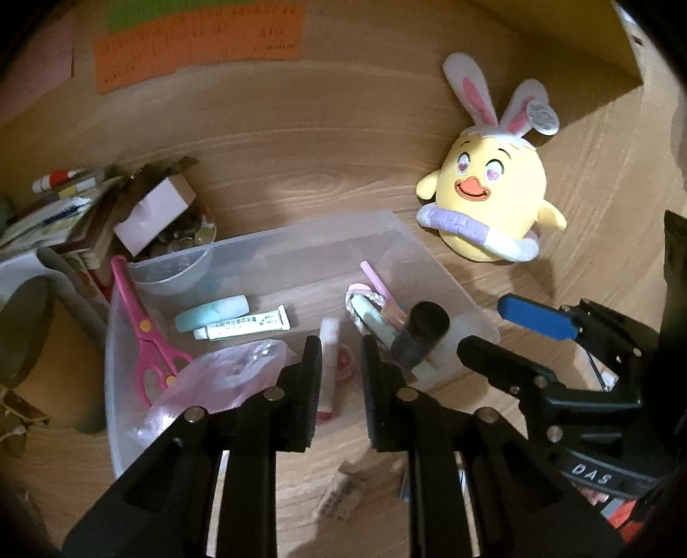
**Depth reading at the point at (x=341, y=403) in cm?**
19.2

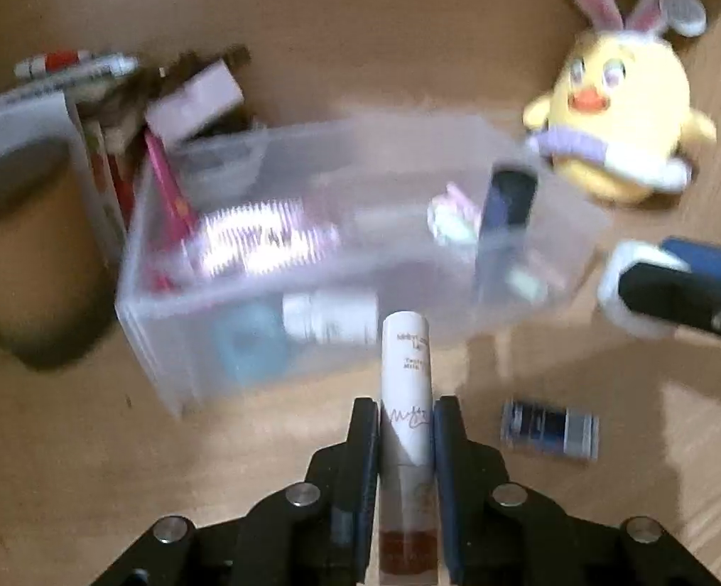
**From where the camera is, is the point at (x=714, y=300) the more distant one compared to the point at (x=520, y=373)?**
no

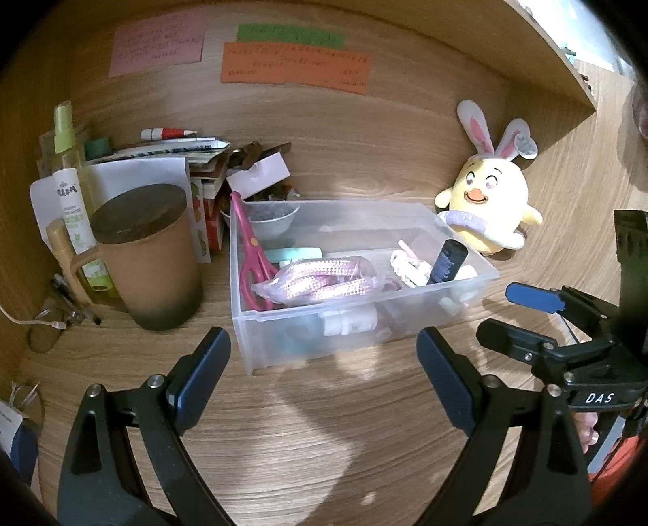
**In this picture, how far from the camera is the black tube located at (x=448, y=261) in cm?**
21.5

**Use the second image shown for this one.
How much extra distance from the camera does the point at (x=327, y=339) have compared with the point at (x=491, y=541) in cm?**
14.5

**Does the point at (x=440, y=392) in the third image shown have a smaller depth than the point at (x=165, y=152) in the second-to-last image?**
yes

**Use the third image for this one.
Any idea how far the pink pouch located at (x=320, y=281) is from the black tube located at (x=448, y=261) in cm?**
13.2

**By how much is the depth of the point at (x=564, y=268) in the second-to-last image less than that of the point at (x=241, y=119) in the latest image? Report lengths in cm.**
5.0

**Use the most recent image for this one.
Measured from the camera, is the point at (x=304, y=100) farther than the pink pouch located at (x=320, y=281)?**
yes

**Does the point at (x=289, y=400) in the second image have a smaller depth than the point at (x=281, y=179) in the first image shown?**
yes

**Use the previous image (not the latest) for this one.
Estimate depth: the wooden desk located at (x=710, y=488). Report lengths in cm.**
16.3

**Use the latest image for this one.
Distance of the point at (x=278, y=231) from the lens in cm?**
29.2

